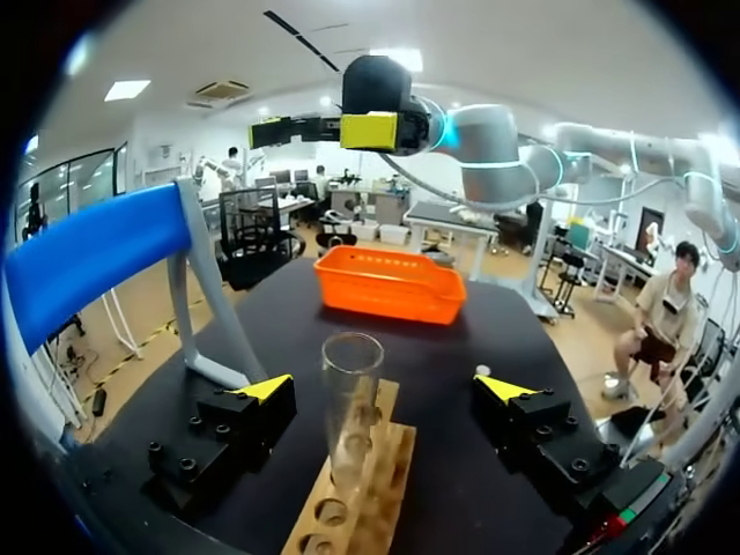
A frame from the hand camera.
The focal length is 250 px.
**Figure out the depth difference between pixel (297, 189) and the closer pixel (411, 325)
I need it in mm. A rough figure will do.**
3808

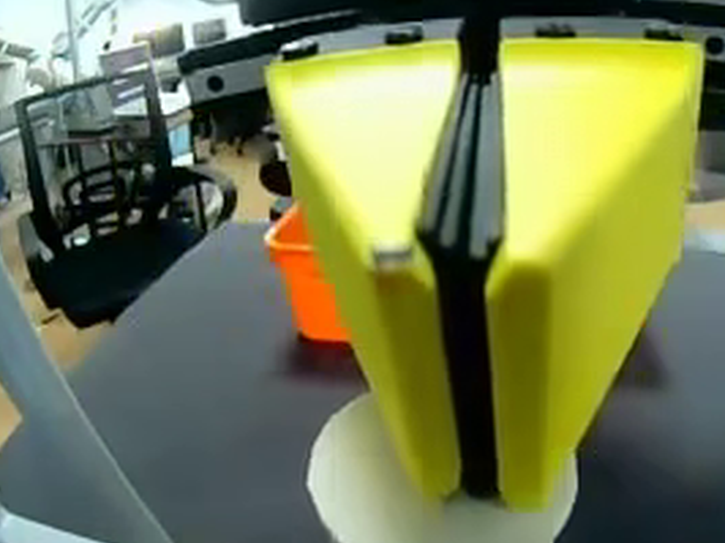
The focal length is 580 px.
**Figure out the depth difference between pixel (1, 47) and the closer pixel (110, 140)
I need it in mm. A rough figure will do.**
427

